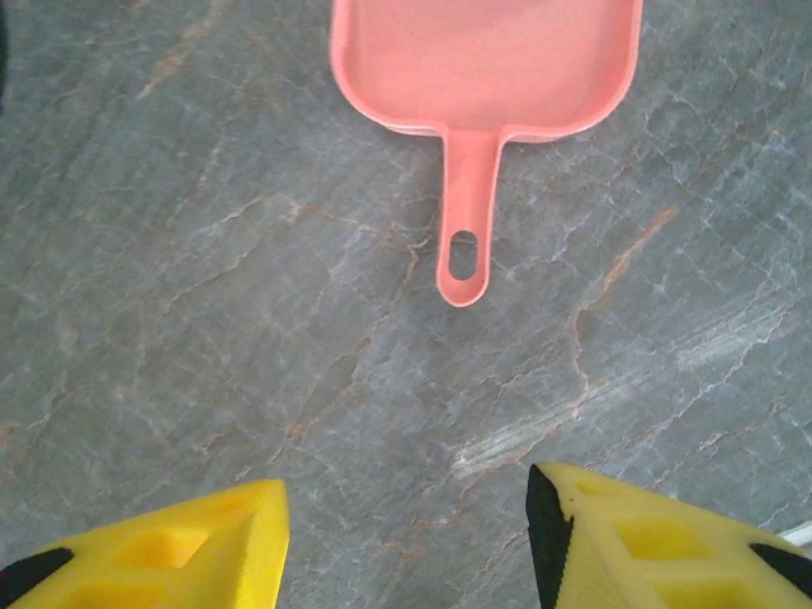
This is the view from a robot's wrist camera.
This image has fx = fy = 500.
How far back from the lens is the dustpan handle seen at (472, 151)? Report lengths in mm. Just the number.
233
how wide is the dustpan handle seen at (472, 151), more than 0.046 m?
no
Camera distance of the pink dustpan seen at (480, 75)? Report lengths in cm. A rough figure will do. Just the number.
25
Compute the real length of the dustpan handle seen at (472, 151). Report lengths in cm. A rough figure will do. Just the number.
8
